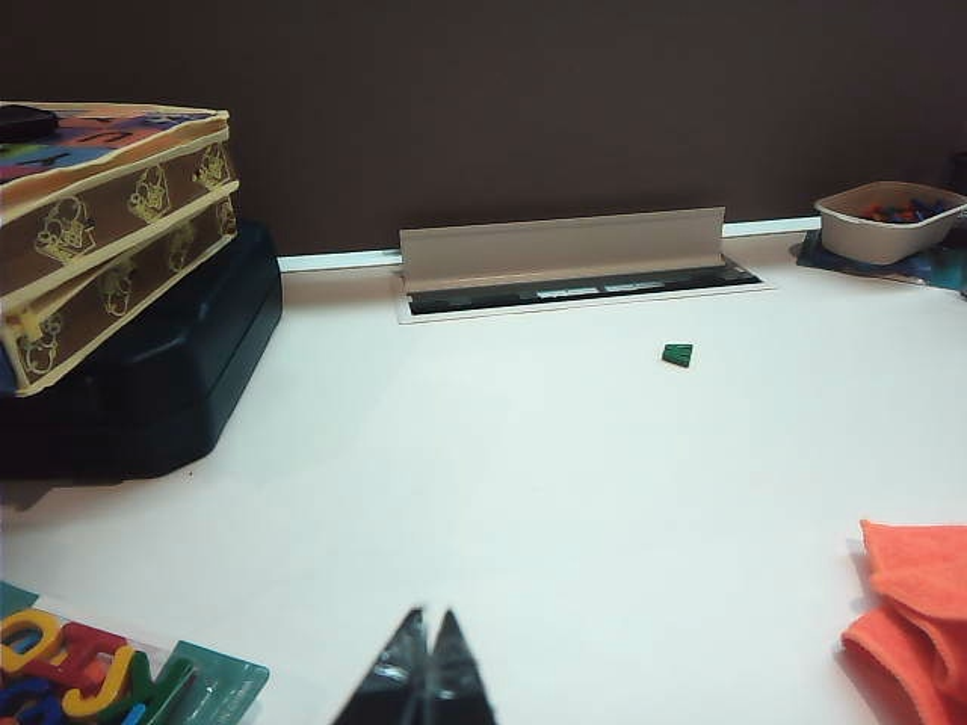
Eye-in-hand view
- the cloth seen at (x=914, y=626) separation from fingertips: 32.6cm
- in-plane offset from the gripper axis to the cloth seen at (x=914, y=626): right 20.8cm; down 19.0cm
